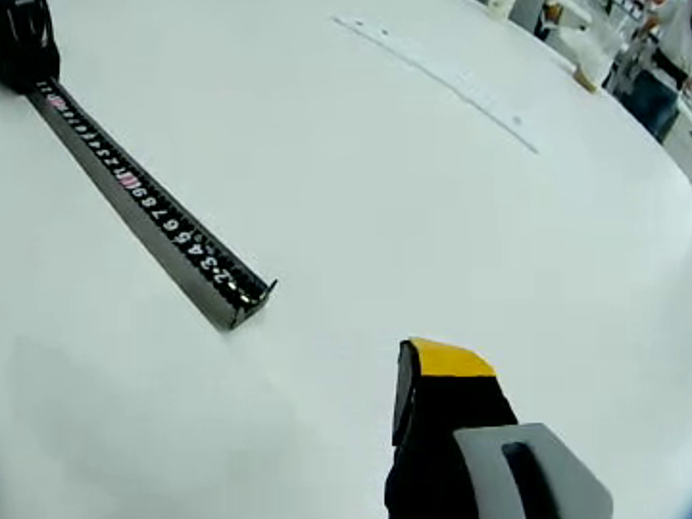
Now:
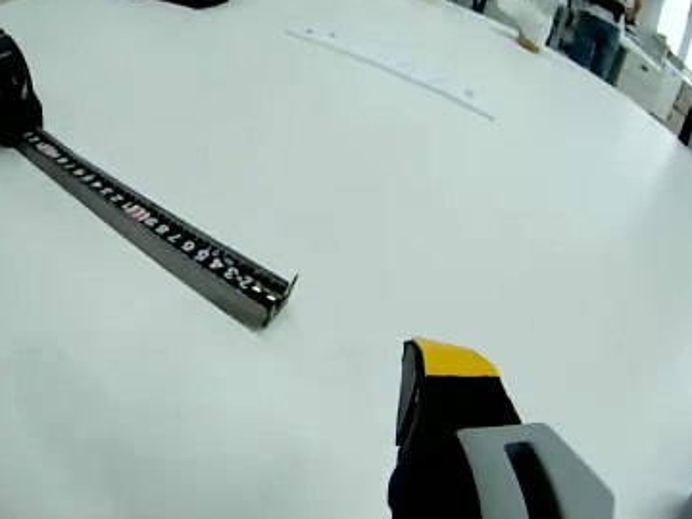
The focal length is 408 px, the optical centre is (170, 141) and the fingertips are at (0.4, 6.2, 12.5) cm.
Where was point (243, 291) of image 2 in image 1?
[216, 285]
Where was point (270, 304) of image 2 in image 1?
[240, 306]
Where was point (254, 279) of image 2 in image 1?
[231, 275]
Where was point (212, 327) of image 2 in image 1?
[183, 322]
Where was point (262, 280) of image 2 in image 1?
[239, 278]
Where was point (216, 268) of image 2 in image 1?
[194, 254]
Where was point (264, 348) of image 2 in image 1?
[230, 351]
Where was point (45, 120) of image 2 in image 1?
[61, 71]
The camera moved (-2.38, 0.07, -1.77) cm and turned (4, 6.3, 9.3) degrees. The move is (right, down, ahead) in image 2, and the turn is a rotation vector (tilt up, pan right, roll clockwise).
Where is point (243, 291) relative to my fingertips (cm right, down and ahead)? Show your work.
Match in image 1: (216, 285)
Lens distortion: small
Without the rotation = (216, 285) rotated by (-4, -6.3, -9.3) degrees = (197, 310)
Parallax in x = 197 - 243 = -46 px
Pixels from centre = 197 - 170 = 27 px
Depth = (focal length * move right - pixels from centre * move ahead) / parallax = (408 * (-2.38) - 27 * (-1.77)) / (-46) = (-971.04 - (-47.79)) / (-46) = -923.25 / (-46) = 20.1 cm
Right of the camera ~ 3.8 cm
Down from the camera ~ 7.8 cm
From the fingertips = (right, down, depth) - fingertips = (3.8, 7.8, 20.1) - (0.4, 6.2, 12.5) = (3.4, 1.6, 7.6) cm
Between the fingers? no
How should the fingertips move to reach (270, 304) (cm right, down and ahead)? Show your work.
Match in image 1: (240, 306)
Lens distortion: large, but it has little effect on this depth
Without the rotation = (240, 306) rotated by (-4, -6.3, -9.3) degrees = (224, 327)
Parallax in x = 224 - 270 = -46 px
Pixels from centre = 224 - 170 = 54 px
Depth = (focal length * move right - pixels from centre * move ahead) / parallax = (408 * (-2.38) - 54 * (-1.77)) / (-46) = (-971.04 - (-95.58)) / (-46) = -875.46 / (-46) = 19.0 cm
Right of the camera ~ 5.0 cm
Down from the camera ~ 8.2 cm
From the fingertips = (right, down, depth) - fingertips = (5.0, 8.2, 19.0) - (0.4, 6.2, 12.5) = (4.6, 2.0, 6.5) cm
Between the fingers? no
